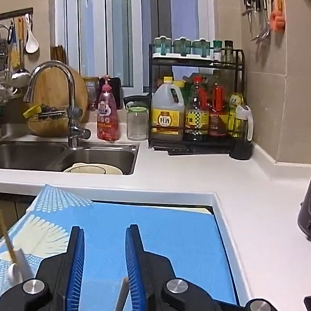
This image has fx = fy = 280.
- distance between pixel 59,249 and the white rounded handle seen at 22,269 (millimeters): 290
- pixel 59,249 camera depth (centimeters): 53.0
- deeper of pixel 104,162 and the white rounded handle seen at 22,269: pixel 104,162
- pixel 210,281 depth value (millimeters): 477
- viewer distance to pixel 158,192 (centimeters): 72.5
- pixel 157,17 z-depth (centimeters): 121.3
